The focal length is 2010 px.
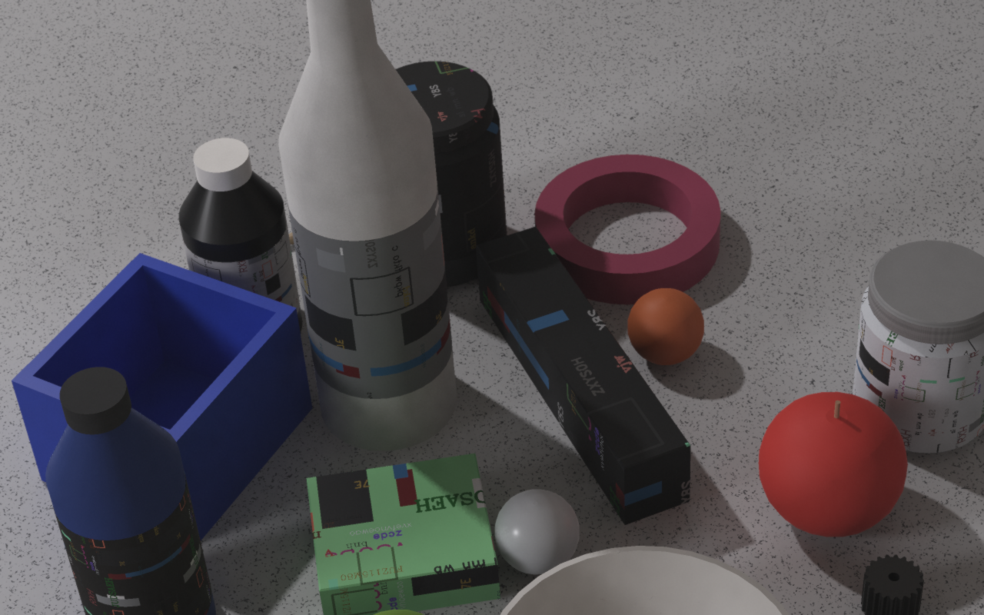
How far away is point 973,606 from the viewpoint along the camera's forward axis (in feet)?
3.25

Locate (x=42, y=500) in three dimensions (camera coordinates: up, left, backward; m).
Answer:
(-0.103, 0.240, -1.077)

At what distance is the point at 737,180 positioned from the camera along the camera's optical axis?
1244mm

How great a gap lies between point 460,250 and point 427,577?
0.24 m

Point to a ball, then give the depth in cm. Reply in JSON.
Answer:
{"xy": [536, 531], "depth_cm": 99.2}

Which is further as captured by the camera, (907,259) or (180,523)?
(907,259)

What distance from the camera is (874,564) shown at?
0.98m

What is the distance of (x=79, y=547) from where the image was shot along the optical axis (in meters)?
0.93

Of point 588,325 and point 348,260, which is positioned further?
point 588,325

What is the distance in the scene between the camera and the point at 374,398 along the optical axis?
106.3 centimetres

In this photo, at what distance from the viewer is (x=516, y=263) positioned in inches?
44.52

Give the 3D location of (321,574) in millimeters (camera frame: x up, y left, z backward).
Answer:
(-132, 84, -992)

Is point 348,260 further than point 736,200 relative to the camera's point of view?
No

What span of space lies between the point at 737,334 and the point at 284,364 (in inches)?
10.25

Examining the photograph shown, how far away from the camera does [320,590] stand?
985 mm

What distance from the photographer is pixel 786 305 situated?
1158 millimetres

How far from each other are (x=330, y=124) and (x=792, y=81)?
45.6 cm

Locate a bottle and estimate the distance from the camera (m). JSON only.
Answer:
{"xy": [237, 225], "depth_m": 1.087}

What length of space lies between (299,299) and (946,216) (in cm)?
39.0
